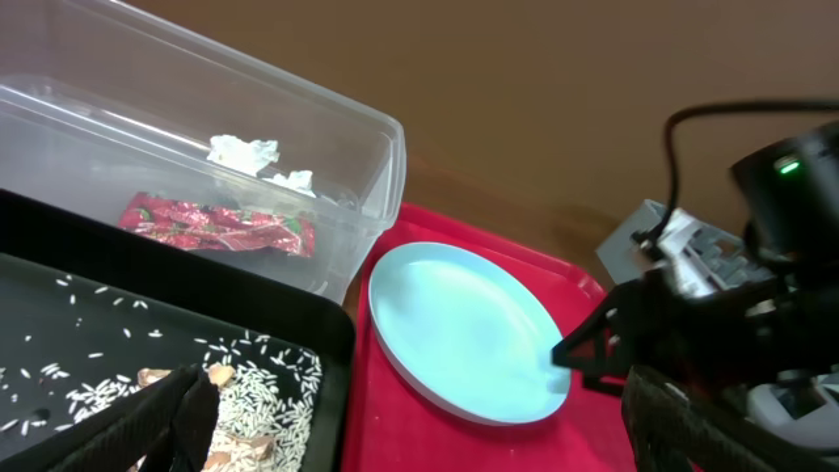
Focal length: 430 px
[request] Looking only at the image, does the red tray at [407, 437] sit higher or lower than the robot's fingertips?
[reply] lower
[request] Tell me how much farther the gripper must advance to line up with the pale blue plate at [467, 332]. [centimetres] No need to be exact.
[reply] 22 cm
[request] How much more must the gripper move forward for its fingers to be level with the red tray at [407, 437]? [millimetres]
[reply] 115 mm
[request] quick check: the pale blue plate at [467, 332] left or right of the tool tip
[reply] right
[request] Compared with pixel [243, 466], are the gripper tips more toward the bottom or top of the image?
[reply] top
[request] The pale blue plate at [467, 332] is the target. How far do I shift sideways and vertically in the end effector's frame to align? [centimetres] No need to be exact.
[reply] right by 4 cm, then down by 16 cm
